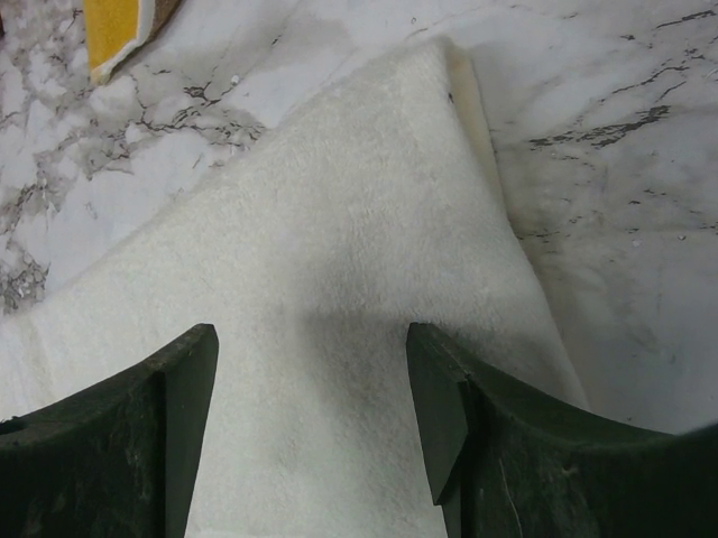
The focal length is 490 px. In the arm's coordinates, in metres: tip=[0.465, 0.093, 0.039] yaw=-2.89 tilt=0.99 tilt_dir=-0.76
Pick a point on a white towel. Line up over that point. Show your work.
White towel: at (340, 240)
Going straight down, the gripper lands at: (343, 324)
Gap right in the picture: about 0.000 m
Gap up in the picture: about 0.028 m
Picture right, in the arm's axes = (cos(yaw), sin(yaw)) = (cos(-2.89), sin(-2.89)) = (-0.969, -0.249)
Picture up, in the arm's axes = (-sin(yaw), cos(yaw)) = (0.249, -0.969)
Move = gap right * picture right + gap up * picture up = 0.000 * (-0.969, -0.249) + 0.028 * (0.249, -0.969) = (0.007, -0.027) m
New position = tip + move = (0.465, 0.093) + (0.007, -0.027) = (0.472, 0.066) m
Length of the move = sqrt(0.007^2 + (-0.027)^2) = 0.028 m
Lined up before moving (within 0.02 m)? 0.028 >= 0.02, so no
